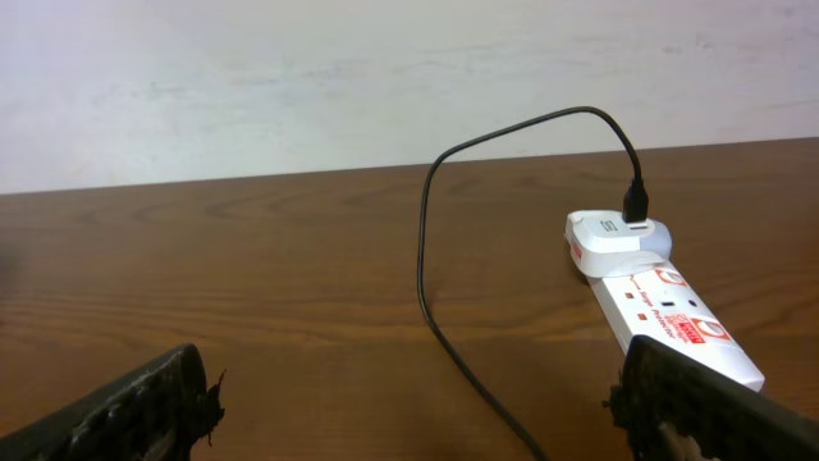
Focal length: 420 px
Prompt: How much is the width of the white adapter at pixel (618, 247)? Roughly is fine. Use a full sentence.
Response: The white adapter at pixel (618, 247) is approximately 5 cm in width.

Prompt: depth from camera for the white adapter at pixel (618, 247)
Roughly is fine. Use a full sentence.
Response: Relative to the camera, the white adapter at pixel (618, 247) sits at a depth of 32 cm.

